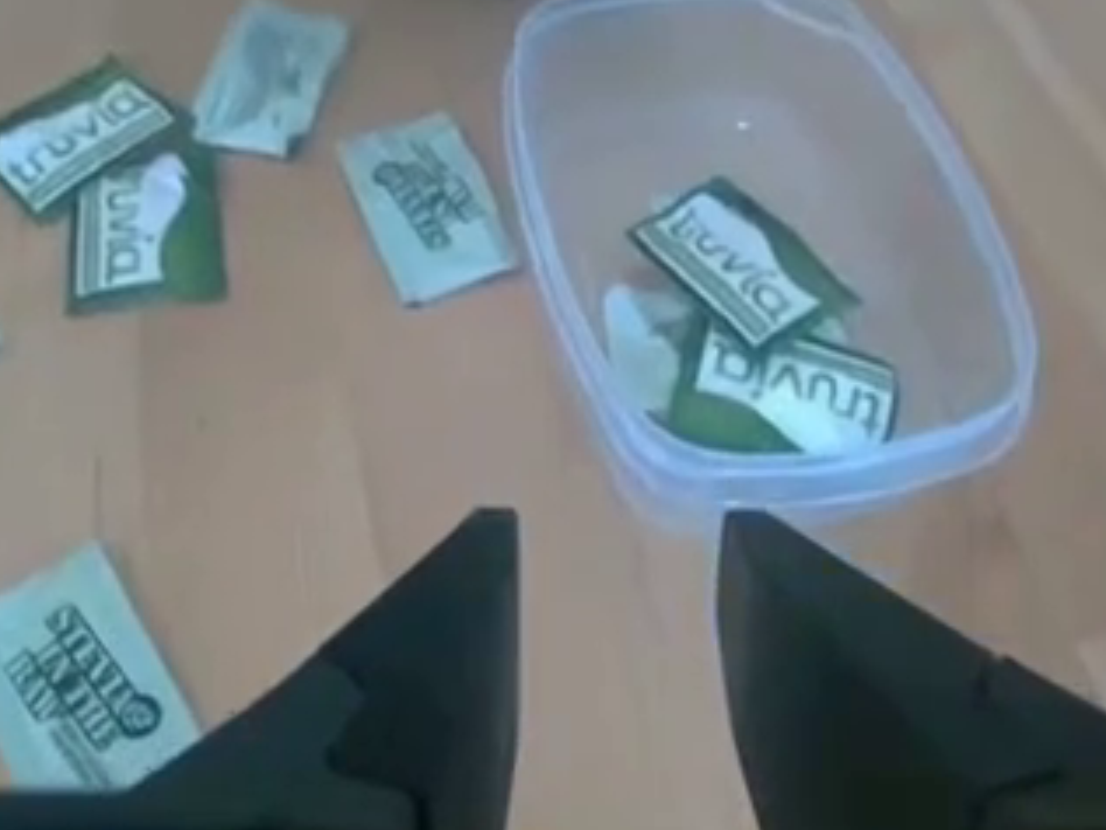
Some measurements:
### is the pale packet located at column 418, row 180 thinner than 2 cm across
no

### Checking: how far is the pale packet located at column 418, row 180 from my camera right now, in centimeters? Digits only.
30.7

